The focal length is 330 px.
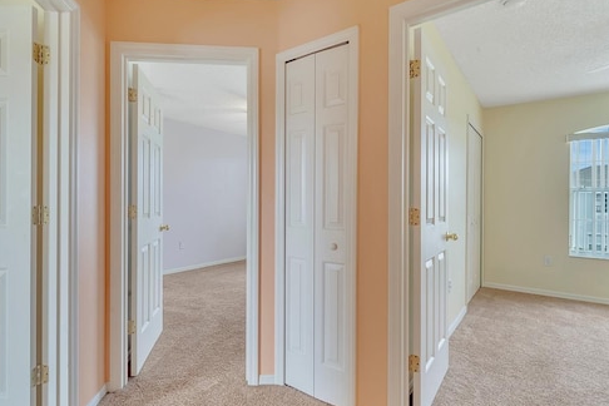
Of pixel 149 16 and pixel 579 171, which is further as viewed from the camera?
pixel 579 171

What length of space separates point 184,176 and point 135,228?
3.74 meters

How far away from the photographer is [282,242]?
212cm

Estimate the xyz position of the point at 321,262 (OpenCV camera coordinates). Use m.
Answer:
(0.09, 0.35, 2.00)

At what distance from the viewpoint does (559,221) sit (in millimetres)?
4627

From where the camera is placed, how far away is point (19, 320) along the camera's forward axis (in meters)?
1.47

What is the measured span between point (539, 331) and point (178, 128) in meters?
5.46

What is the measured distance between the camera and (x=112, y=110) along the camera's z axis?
1.92 metres

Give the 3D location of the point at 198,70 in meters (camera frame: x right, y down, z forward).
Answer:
(-1.07, -1.32, 3.24)

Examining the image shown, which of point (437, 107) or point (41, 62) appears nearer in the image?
point (41, 62)

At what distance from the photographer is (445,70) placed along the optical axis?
2.78m

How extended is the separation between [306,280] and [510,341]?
2.15m

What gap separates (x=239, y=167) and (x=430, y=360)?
5596 millimetres

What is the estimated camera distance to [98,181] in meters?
1.82

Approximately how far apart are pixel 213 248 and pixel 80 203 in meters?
4.73

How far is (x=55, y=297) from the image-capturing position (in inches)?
59.4

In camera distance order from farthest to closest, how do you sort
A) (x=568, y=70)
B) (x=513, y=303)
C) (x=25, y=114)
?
1. (x=513, y=303)
2. (x=568, y=70)
3. (x=25, y=114)

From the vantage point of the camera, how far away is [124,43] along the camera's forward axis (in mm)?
1939

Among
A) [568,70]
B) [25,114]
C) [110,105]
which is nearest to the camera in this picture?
[25,114]

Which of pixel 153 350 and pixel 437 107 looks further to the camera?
pixel 153 350

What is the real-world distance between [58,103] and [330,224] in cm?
154

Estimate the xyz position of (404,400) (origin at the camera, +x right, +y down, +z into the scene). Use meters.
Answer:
(0.49, 0.98, 1.73)

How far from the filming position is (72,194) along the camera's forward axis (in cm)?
154
